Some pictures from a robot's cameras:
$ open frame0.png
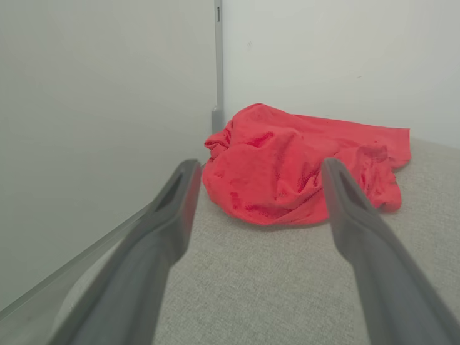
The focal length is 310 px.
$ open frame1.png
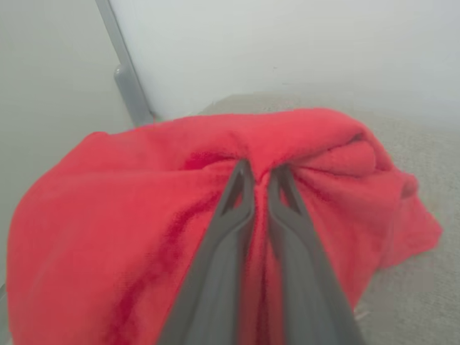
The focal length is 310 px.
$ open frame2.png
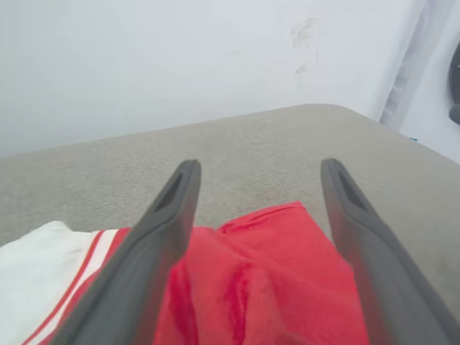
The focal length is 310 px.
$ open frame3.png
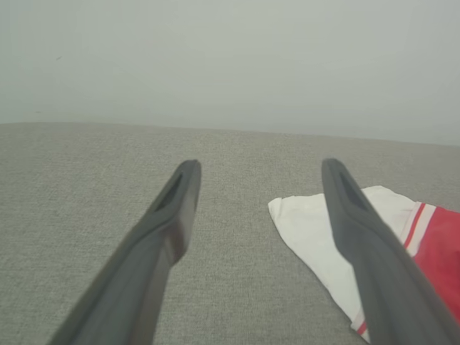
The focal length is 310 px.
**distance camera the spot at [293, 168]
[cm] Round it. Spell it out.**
Thirty-seven centimetres

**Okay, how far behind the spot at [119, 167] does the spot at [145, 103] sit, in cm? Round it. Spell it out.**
Twenty-five centimetres

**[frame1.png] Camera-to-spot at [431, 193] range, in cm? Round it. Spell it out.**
Twenty-five centimetres

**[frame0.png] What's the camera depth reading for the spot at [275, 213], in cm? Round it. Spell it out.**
Thirty-one centimetres

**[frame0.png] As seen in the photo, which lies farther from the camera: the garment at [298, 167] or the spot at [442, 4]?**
The spot at [442, 4]

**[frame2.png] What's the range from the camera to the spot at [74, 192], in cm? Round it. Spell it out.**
Thirty centimetres

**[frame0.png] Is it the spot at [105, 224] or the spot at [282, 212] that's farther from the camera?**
The spot at [105, 224]

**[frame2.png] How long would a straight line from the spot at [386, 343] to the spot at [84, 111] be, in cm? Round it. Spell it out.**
Fifty-eight centimetres

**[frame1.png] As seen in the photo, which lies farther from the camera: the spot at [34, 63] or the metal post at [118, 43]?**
The metal post at [118, 43]

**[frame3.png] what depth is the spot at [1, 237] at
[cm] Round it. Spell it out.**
Twenty-seven centimetres

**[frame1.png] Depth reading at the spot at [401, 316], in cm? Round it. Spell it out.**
Twenty centimetres

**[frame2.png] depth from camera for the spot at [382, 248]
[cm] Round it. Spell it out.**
Seven centimetres

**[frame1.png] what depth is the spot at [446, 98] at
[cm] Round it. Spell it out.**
Forty-one centimetres

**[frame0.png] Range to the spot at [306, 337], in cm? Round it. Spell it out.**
Twenty-three centimetres

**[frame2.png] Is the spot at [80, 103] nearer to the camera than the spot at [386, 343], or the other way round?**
The spot at [386, 343]

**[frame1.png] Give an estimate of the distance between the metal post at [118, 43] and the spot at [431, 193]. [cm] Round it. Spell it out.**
Sixty-four centimetres

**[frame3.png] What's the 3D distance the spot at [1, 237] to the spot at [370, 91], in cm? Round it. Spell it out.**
Sixty centimetres

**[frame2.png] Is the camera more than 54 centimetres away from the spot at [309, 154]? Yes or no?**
No

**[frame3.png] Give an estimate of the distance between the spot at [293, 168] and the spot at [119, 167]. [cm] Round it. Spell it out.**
Twenty centimetres

